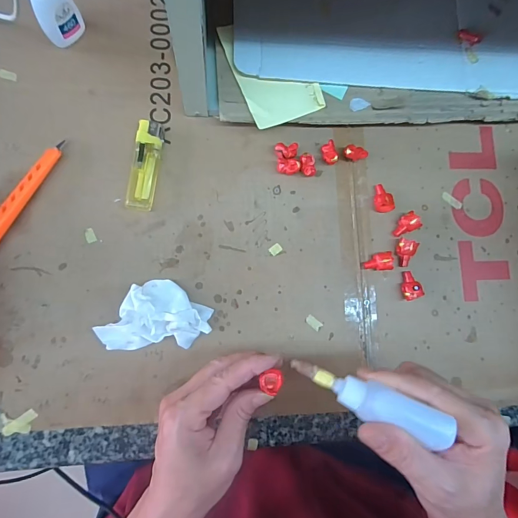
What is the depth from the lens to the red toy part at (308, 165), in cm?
33.2
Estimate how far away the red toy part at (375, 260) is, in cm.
32.3
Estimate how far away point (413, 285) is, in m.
0.318
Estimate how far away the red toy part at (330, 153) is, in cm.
33.5
